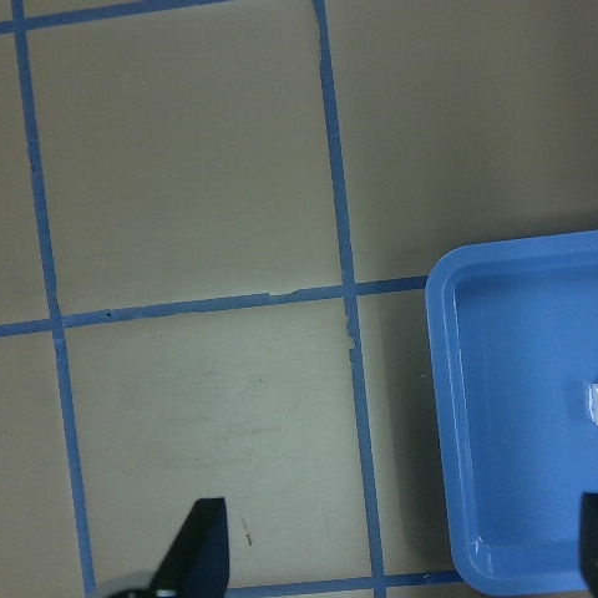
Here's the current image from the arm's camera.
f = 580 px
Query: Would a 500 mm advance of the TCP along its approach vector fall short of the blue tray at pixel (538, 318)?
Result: no
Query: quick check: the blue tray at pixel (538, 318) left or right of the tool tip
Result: right
